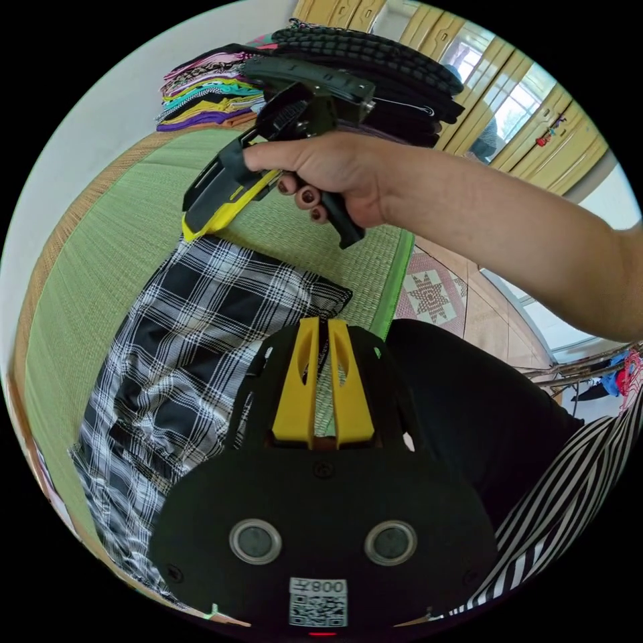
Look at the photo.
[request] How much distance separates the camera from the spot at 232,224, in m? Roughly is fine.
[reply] About 0.23 m
